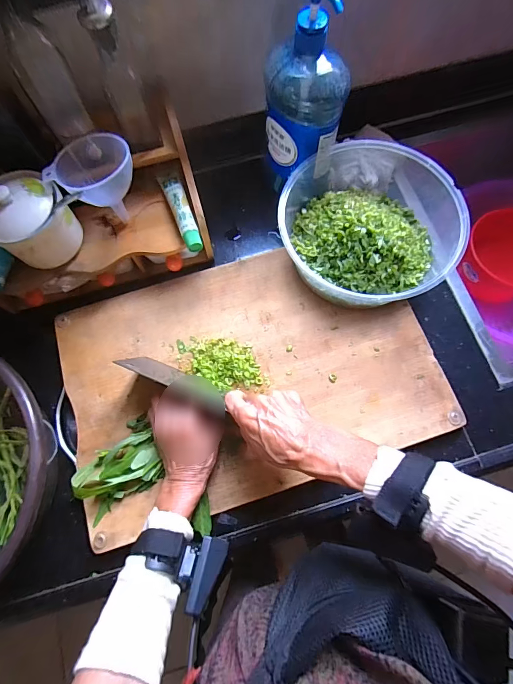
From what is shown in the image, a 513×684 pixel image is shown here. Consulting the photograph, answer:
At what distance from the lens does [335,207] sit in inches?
19.54

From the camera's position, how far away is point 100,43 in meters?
0.367

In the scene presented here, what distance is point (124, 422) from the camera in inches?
18.60

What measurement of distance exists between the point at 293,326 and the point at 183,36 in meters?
0.400

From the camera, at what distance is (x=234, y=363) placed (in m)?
0.474

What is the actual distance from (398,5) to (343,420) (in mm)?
554

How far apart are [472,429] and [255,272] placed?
0.369 meters

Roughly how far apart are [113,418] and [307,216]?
39.2 centimetres

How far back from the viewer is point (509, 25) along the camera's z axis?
0.542 m

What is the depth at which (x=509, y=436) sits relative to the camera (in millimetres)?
473

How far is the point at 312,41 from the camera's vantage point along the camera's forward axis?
0.402 m

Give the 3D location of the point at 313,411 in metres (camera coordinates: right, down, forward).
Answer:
(0.075, 0.092, 0.469)

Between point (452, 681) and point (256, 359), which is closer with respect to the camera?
point (452, 681)

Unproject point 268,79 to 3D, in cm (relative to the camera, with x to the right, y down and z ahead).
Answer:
(1.5, -32.6, 44.0)

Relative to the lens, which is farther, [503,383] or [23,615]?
[503,383]

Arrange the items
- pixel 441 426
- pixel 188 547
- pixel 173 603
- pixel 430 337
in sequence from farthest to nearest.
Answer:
pixel 430 337 > pixel 441 426 > pixel 188 547 > pixel 173 603

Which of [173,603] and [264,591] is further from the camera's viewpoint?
[264,591]

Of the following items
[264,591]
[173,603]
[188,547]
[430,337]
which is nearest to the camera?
[173,603]

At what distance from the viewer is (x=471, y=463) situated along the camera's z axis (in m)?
0.466

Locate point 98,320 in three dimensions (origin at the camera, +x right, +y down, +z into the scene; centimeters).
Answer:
(-22.9, -3.2, 51.6)

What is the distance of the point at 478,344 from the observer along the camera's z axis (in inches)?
20.52

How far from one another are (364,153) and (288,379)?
1.188ft

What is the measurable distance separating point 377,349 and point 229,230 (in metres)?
0.299
